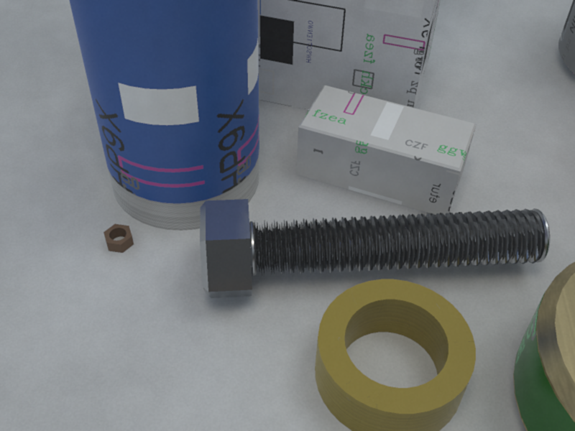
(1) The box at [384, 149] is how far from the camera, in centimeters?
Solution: 26.4 cm
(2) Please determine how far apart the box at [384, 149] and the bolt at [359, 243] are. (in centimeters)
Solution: 4.5 cm
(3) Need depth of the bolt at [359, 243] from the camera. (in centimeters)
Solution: 23.7 cm
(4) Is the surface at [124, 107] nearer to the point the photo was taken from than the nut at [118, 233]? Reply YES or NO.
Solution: YES
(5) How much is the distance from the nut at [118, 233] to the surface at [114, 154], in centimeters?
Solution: 3.2 cm
